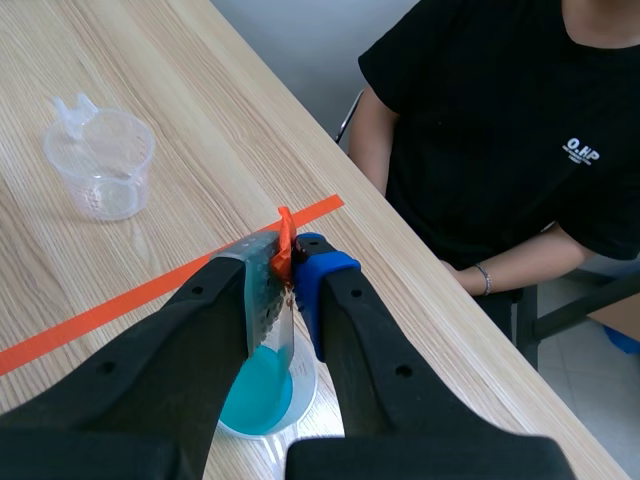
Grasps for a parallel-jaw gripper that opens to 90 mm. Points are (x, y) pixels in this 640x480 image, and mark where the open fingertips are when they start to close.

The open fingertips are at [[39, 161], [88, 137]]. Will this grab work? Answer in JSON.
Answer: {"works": false, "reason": "slips"}

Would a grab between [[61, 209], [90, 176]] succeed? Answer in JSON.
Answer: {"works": true}

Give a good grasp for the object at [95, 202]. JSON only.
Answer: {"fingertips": [[122, 177], [159, 200]]}

